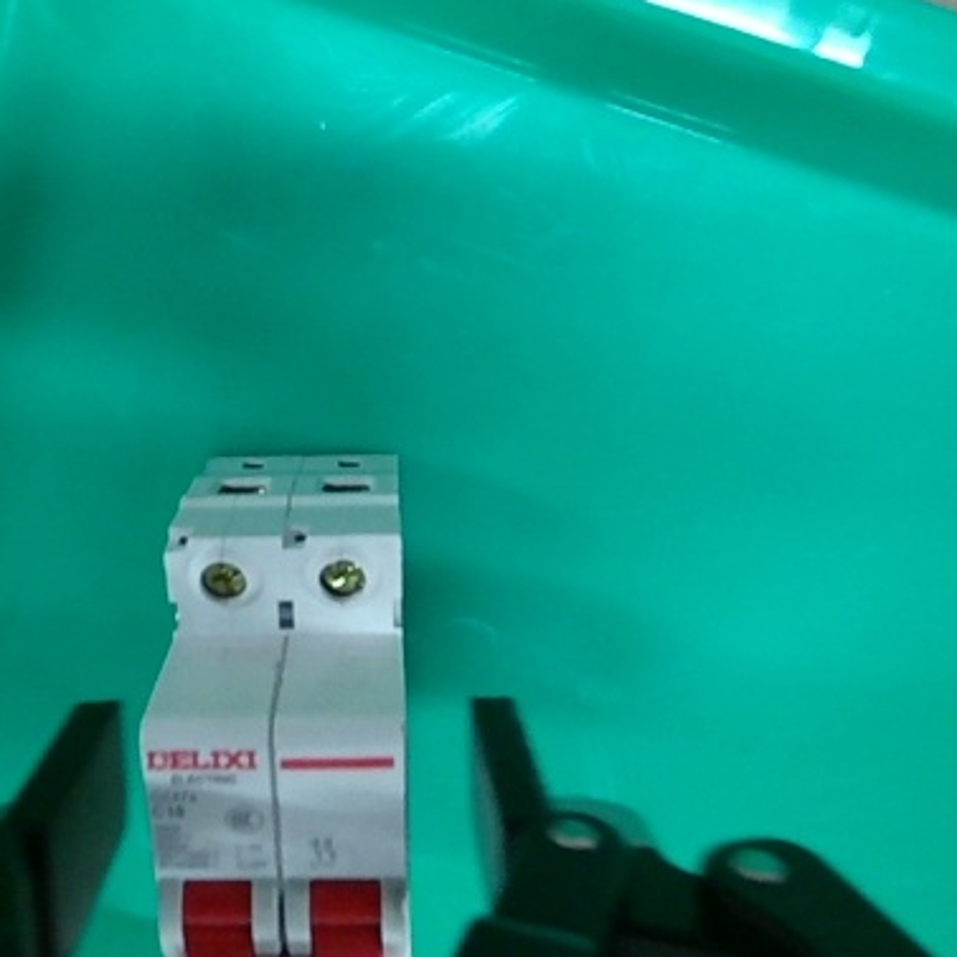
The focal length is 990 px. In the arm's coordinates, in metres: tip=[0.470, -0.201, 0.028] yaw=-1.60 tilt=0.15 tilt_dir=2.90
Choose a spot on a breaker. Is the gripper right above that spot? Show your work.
Breaker: at (270, 739)
Spot straight below the gripper: (294, 744)
Offset right in the image ≈ 0.000 m
Offset up in the image ≈ 0.020 m
Image right, in the arm's axes = (cos(yaw), sin(yaw)) = (cos(-1.60), sin(-1.60)) = (-0.029, -1.000)
Image up, in the arm's axes = (-sin(yaw), cos(yaw)) = (1.000, -0.029)
Move = offset right · image right + offset up · image up = 0.000 · (-0.029, -1.000) + 0.020 · (1.000, -0.029) = (0.020, -0.001) m
Target = tip + move = (0.470, -0.201) + (0.020, -0.001) = (0.490, -0.202) m
Length of the move = √(0.020² + (-0.001)²) = 0.02002 m
Lined up (within 0.02 m)? 0.02002 ≥ 0.02, so no
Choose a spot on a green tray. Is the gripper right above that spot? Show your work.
Green tray: at (204, 115)
Spot straight below the gripper: (294, 744)
Offset right in the image ≈ -0.015 m
Offset up in the image ≈ 0.102 m
Image right, in the arm's axes = (cos(yaw), sin(yaw)) = (cos(-1.60), sin(-1.60)) = (-0.029, -1.000)
Image up, in the arm's axes = (-sin(yaw), cos(yaw)) = (1.000, -0.029)
Move = offset right · image right + offset up · image up = -0.015 · (-0.029, -1.000) + 0.102 · (1.000, -0.029) = (0.102, 0.012) m
Target = tip + move = (0.470, -0.201) + (0.102, 0.012) = (0.572, -0.189) m
Length of the move = √(0.102² + 0.012²) = 0.103 m
Lined up (within 0.02 m)? 0.103 ≥ 0.02, so no
